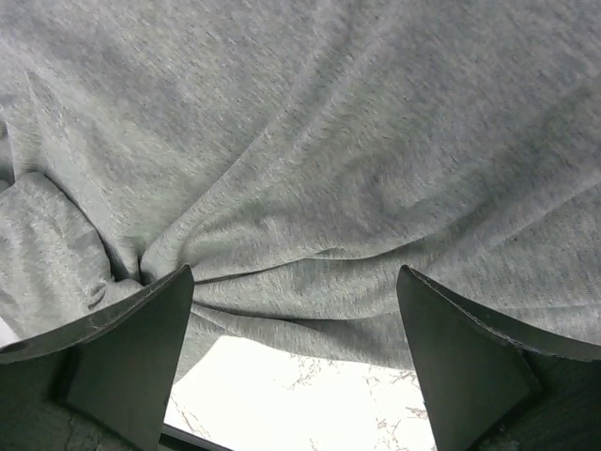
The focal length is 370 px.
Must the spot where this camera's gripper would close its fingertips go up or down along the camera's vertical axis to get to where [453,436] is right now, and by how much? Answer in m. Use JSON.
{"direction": "down", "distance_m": 0.036}

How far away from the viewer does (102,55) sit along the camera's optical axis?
0.223 meters

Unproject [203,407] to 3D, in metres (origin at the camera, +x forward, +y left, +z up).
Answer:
(0.328, 0.086, -0.163)

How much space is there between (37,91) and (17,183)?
9.8 centimetres

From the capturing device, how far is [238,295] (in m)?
0.229

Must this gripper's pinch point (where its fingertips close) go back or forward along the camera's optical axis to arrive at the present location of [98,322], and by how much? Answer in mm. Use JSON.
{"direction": "back", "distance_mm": 58}

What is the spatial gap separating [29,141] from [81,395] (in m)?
0.287

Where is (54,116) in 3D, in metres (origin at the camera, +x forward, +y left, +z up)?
(0.261, 0.175, 0.079)

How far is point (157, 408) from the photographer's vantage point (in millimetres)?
113

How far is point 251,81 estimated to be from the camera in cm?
18.9

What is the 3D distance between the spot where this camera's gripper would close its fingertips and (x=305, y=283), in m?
0.057

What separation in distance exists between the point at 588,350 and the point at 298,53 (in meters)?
0.159

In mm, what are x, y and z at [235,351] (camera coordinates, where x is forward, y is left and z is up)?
(279, 48, -96)

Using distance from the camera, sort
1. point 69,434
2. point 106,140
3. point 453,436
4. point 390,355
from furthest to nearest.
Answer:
point 106,140 > point 390,355 > point 453,436 > point 69,434

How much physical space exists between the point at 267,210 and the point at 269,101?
61 mm

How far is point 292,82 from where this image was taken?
0.181 meters

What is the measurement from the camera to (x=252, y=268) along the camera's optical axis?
212 mm

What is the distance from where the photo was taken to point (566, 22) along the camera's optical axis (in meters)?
0.131

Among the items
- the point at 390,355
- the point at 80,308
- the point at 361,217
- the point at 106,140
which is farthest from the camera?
the point at 80,308

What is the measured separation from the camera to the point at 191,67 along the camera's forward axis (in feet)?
0.658

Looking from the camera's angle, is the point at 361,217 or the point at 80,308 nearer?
the point at 361,217

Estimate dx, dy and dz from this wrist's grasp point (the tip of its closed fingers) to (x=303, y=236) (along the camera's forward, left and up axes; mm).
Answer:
(61, -5, 15)

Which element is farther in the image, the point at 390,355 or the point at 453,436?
the point at 390,355

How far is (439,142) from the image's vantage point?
6.43 inches

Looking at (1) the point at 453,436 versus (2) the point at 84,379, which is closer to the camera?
(2) the point at 84,379

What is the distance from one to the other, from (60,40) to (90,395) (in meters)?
0.244

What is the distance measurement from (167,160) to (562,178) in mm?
210
